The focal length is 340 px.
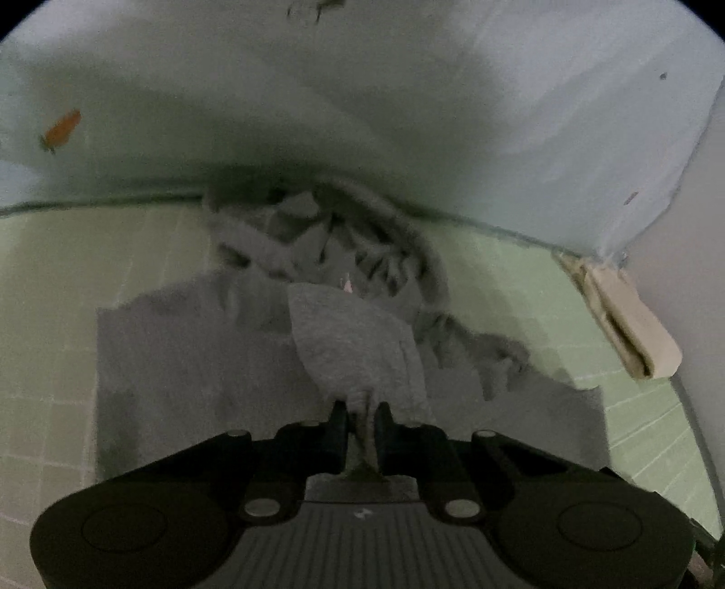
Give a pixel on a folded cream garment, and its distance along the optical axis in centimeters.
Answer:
(635,335), 36.8 centimeters

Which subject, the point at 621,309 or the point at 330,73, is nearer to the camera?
the point at 330,73

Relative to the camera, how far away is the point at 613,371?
362 mm

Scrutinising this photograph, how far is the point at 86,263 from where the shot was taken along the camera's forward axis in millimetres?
241

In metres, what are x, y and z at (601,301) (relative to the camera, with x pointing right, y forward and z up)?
(0.376, 0.433, 0.033)

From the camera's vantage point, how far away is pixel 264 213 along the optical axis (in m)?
0.302

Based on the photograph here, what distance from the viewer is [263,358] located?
0.731 ft

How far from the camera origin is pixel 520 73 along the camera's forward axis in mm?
250

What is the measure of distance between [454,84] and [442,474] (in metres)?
0.334

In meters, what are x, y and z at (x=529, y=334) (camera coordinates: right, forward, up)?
(0.188, 0.349, -0.014)

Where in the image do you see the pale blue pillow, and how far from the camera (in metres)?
(362, 113), 0.273 metres

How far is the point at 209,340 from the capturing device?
0.216 m

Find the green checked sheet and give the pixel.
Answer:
[45,295]

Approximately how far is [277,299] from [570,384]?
1.030 feet

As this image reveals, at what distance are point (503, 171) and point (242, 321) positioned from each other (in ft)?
1.106

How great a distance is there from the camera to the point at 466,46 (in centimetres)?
22.9

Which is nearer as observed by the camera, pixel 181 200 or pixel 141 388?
pixel 141 388

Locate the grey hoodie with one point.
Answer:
(354, 344)

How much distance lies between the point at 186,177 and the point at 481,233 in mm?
399

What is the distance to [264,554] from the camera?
4.5 centimetres

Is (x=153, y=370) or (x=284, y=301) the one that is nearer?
(x=153, y=370)
